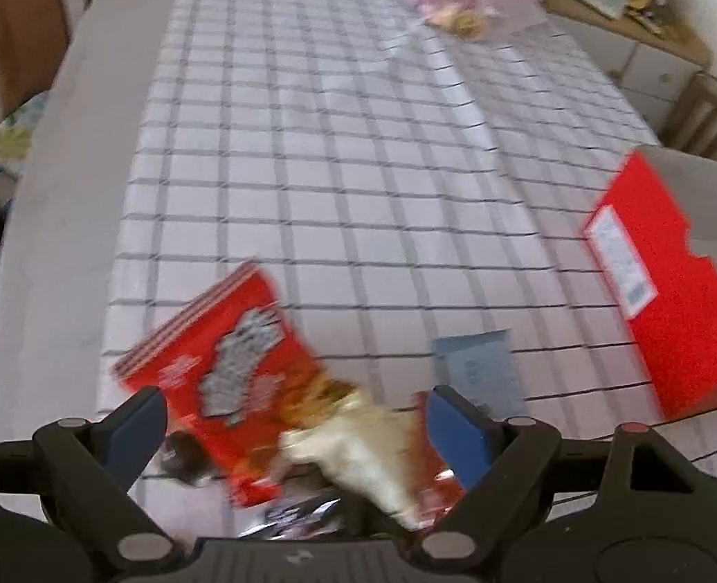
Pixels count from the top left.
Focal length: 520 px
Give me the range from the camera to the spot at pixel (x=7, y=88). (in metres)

about 0.622 metres

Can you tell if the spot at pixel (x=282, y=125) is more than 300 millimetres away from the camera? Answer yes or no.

yes

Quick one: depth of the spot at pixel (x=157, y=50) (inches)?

about 19.5 inches

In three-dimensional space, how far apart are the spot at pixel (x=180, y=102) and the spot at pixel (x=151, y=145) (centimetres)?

about 7.1 centimetres

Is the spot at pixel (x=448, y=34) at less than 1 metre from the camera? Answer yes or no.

yes

